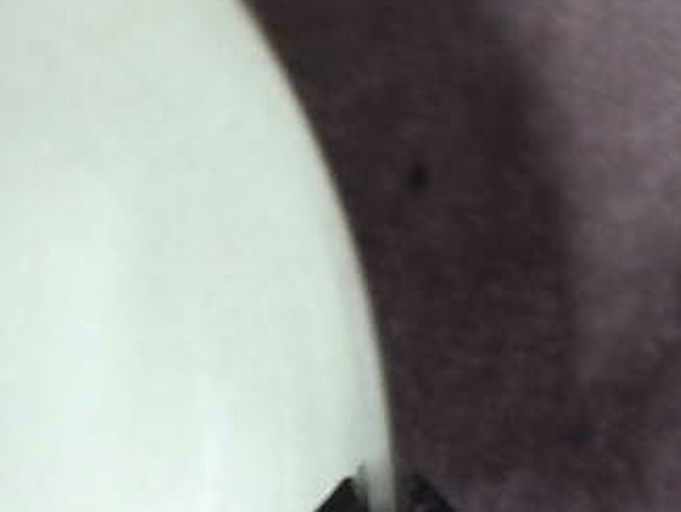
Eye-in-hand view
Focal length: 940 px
How far off is the point at [147, 433] from whoever took this picture? In meters, please. A rough figure will do. Leave out the unit.
0.15
Need depth of the point located at [15, 304] from the camera. In meters, please. A rough figure will do. Leave out the unit.
0.16
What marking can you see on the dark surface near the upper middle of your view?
A small dark spot
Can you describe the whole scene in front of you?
A smooth, whitish object with a curved edge takes up the left side of the view. To its right is a dull purplish-brown surface, partly in shadow and lighter toward the upper right. Small dark tips show at the bottom edge, probably parts of my gripper.
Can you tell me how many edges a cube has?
A cube has twelve edges.
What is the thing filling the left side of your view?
A smooth, pale object with a curved edge
depth check: the point at [113, 266] vs the point at [546, 318], which is farther
point at [113, 266]
